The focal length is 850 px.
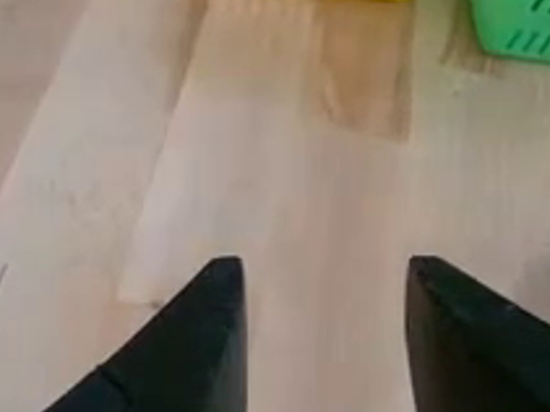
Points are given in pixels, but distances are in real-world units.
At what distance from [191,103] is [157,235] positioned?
0.060 m

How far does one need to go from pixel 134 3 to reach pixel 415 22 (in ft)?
0.387

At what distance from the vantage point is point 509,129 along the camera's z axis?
0.328m

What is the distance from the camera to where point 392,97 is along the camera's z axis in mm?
328

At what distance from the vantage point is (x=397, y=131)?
317mm

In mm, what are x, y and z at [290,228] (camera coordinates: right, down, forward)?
(5, 7, 281)

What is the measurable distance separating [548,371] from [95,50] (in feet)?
0.870

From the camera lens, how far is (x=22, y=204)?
0.266m

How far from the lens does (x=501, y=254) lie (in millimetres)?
290

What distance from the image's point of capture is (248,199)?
0.284 metres

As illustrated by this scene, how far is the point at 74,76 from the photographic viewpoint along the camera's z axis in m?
0.305

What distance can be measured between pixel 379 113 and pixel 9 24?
14.3cm

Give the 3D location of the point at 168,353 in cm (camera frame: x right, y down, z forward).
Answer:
(-1.0, 1.3, 7.8)

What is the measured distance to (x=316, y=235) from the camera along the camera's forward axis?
0.920 feet

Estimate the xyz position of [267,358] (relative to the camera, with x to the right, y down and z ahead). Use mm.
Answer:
(-2, 44, 250)

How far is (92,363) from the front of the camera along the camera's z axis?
0.239 m

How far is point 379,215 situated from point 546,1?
0.109m

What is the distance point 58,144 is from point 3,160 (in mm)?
19
